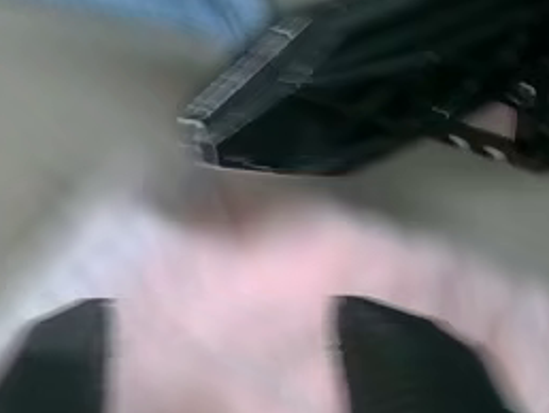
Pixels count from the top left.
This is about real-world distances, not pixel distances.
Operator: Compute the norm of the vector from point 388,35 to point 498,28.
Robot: About 25 mm
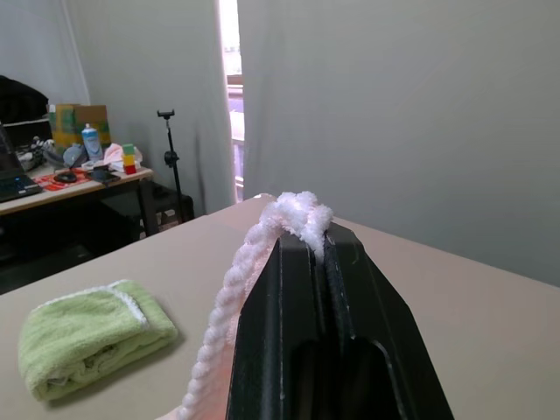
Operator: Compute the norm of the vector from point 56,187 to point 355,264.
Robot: About 1539 mm
